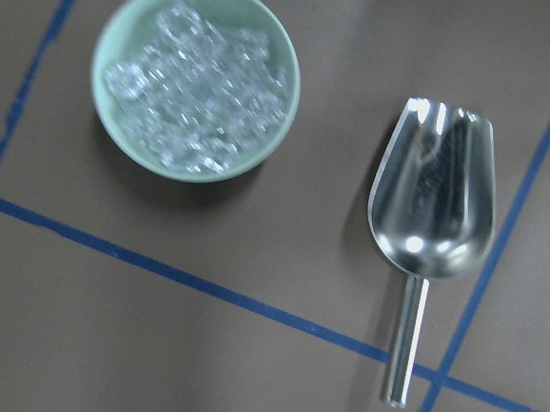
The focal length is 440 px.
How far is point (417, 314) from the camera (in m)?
0.320
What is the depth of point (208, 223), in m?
0.352
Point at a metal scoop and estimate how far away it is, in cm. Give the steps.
Location: (431, 208)
Endpoints: (383, 252), (484, 252)
Span in the image = 484 - 383 = 101 px
Physical span ≈ 7.8 cm
Distance from the camera = focal length * physical span / span in the image = 440 * 7.8 / 101 = 34.0 cm
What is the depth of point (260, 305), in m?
0.359
